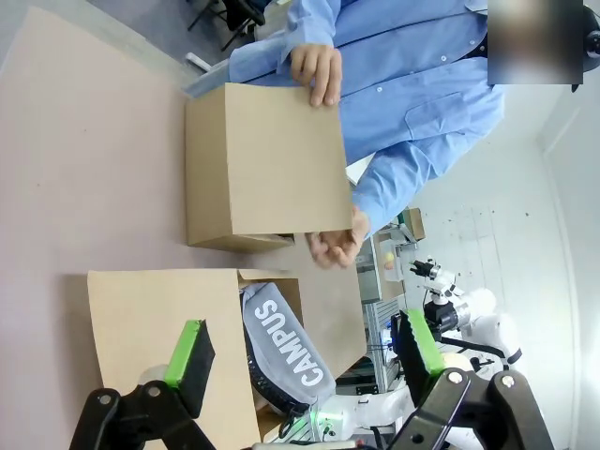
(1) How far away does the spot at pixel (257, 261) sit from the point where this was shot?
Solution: 63.4 centimeters
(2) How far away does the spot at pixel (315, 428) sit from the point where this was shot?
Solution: 98.9 centimeters
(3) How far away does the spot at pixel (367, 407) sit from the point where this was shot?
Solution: 100.5 centimeters
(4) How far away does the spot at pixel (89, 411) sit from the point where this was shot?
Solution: 7.6 centimeters
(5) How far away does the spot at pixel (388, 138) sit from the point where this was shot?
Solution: 68.2 centimeters
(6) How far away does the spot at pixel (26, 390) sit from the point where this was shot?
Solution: 21.3 centimeters
